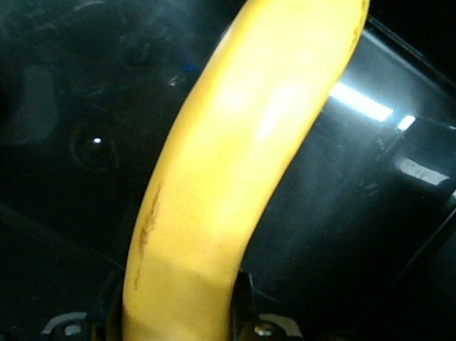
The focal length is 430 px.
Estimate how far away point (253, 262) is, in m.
0.197
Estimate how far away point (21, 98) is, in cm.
18.2
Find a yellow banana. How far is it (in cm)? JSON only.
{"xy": [254, 103], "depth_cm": 11.3}
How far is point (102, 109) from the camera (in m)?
0.183
